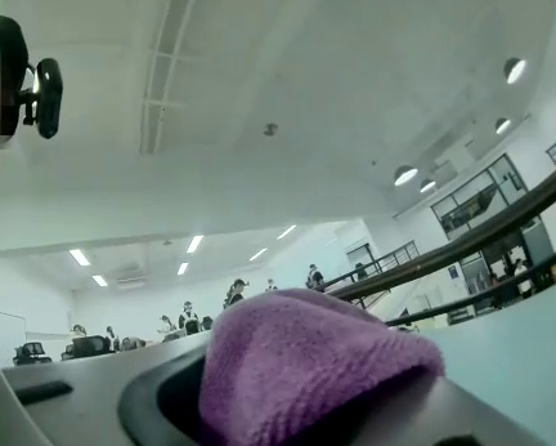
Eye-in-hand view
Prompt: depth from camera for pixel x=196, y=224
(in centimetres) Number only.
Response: 239.5

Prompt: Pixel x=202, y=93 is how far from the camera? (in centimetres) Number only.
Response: 219.1

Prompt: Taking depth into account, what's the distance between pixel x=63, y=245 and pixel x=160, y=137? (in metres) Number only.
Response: 1.889

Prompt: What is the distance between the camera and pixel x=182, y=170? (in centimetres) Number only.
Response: 258.8

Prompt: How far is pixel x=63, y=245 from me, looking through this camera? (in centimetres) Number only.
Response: 135.0

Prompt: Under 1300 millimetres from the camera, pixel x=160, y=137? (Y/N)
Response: N.

